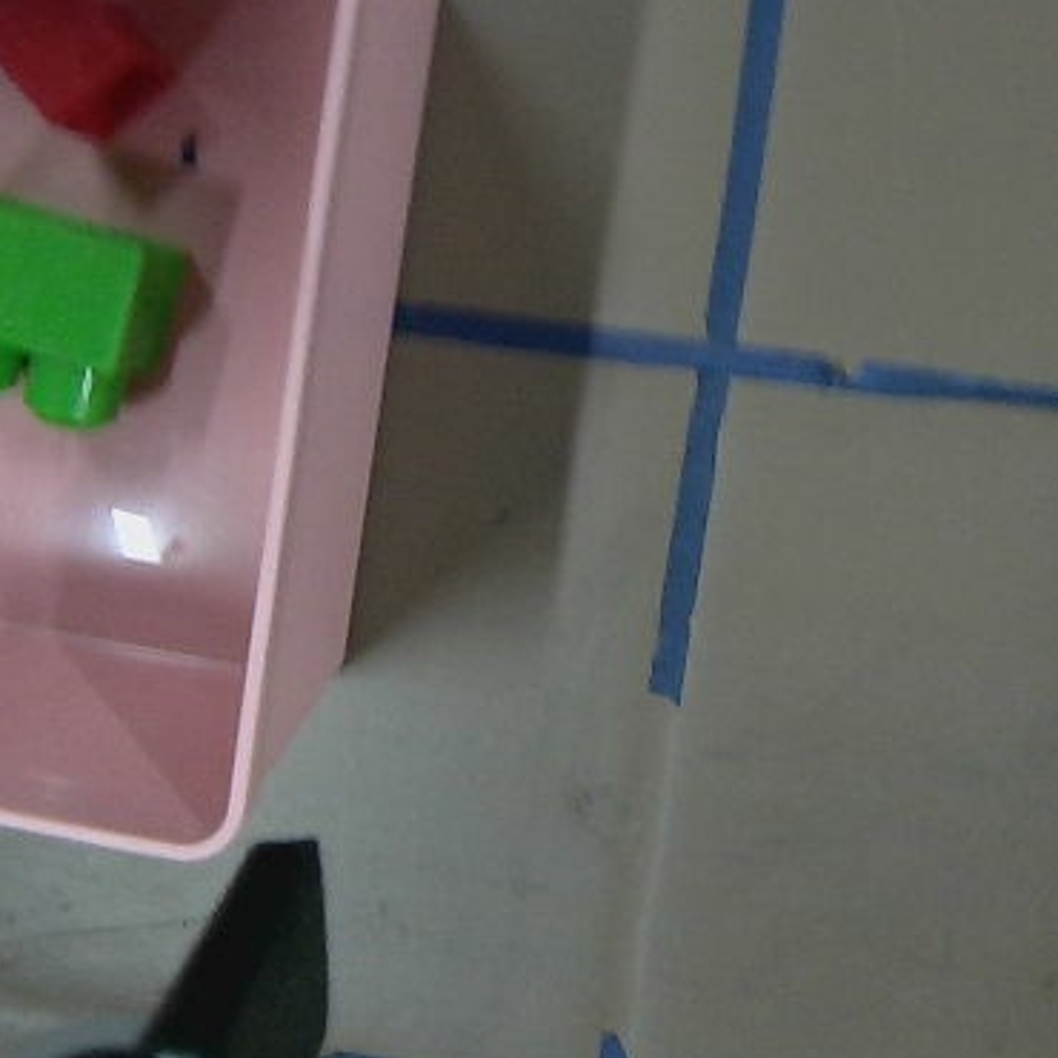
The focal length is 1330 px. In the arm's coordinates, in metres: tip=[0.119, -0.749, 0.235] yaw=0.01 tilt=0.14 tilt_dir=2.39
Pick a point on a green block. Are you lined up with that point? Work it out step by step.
Green block: pixel (61, 298)
Spot straight below the gripper: (746, 564)
Error right in the image ≈ -0.187 m
Error up in the image ≈ 0.083 m
Image right, in the arm's axes = (cos(yaw), sin(yaw)) = (cos(0.01), sin(0.01)) = (1.000, 0.010)
Image up, in the arm's axes = (-sin(yaw), cos(yaw)) = (-0.010, 1.000)
Move = error right × image right + error up × image up = -0.187 × (1.000, 0.010) + 0.083 × (-0.010, 1.000) = (-0.188, 0.081) m
Goal = tip + move = (0.119, -0.749) + (-0.188, 0.081) = (-0.069, -0.668) m
Distance to move = √((-0.188)² + 0.081²) = 0.205 m
Lined up (within 0.02 m)? 0.205 ≥ 0.02, so no
